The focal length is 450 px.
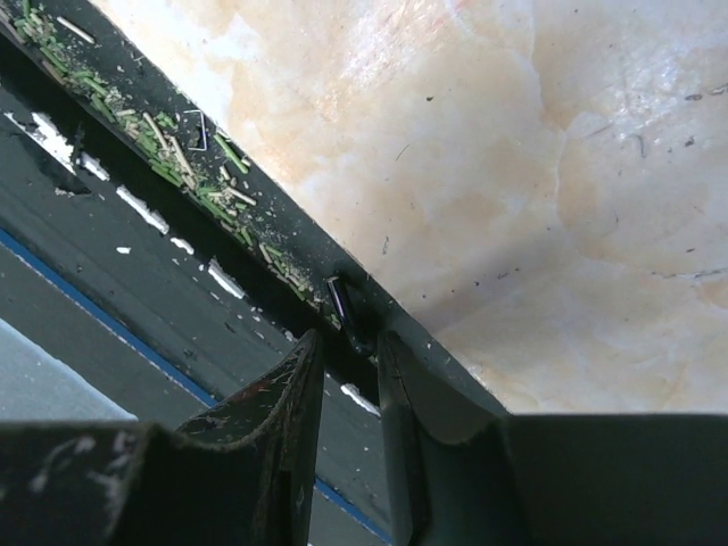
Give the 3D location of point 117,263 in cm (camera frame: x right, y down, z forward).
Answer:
(-8.8, -0.5, 15.9)

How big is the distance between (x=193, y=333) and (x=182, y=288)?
0.022m

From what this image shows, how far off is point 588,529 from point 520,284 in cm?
9.1

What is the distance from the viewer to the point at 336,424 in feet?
0.574

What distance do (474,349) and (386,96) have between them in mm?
76

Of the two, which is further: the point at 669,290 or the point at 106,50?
the point at 106,50

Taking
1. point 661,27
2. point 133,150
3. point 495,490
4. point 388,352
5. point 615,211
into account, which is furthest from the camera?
point 133,150

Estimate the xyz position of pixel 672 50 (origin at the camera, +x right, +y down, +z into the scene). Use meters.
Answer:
(0.055, -0.040, 0.078)

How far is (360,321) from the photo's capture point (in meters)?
0.158

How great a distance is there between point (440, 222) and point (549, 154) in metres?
0.030

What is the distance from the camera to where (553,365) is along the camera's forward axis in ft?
0.418

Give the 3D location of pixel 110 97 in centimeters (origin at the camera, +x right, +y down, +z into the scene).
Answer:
(-8.0, -5.7, 13.9)

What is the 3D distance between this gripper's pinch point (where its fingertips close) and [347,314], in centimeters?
0.9

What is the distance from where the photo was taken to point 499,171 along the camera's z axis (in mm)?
100

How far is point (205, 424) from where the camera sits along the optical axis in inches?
2.83

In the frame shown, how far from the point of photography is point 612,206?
9.7 centimetres

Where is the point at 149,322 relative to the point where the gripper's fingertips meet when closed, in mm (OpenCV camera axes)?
(-80, -2, 23)

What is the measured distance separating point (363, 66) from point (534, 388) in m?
0.103

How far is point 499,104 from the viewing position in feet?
0.301

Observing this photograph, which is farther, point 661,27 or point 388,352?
point 388,352

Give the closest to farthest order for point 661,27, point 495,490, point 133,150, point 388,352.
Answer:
1. point 495,490
2. point 661,27
3. point 388,352
4. point 133,150

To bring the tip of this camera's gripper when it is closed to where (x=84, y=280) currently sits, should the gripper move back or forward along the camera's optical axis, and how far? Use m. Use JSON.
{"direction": "forward", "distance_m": 0.019}

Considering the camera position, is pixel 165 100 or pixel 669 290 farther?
pixel 165 100

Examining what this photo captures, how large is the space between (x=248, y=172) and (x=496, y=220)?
0.260ft

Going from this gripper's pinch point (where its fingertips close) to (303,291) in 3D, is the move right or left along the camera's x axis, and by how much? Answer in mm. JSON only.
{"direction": "left", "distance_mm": 19}

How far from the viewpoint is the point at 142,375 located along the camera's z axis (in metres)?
0.188

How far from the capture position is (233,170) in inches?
5.63
